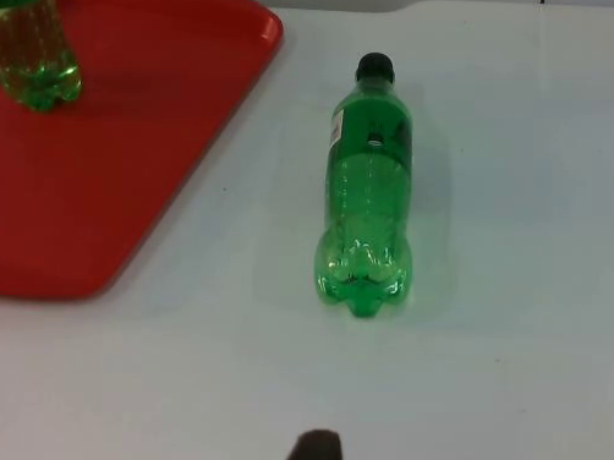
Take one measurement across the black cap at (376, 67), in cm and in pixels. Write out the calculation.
Physical size ≈ 2.7 cm
Opposite edges: (359, 66), (393, 68)
Size in pixels = √((393 - 359)² + (68 - 66)²) = 34 px
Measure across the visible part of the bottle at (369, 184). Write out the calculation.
Physical size ≈ 5.6 cm
Opposite edges: (327, 184), (410, 184)
Size in pixels = 410 - 327 = 83 px
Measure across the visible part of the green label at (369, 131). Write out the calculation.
Physical size ≈ 5.7 cm
Opposite edges: (333, 126), (411, 138)
Size in pixels = √((411 - 333)² + (138 - 126)²) = 79 px
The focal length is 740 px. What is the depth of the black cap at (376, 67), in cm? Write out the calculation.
Depth = focal length × physical size / size in pixels = 740 × 2.7 / 34 = 58.8 cm
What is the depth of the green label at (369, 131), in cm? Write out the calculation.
Depth = focal length × physical size / size in pixels = 740 × 5.7 / 79 = 53.4 cm
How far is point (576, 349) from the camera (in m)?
0.47
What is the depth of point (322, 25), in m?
0.71
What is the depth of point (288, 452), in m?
0.42
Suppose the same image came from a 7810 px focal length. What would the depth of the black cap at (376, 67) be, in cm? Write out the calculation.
Depth = focal length × physical size / size in pixels = 7810 × 2.7 / 34 = 620.2 cm
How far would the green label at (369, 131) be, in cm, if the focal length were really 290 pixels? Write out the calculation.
Depth = focal length × physical size / size in pixels = 290 × 5.7 / 79 = 20.9 cm
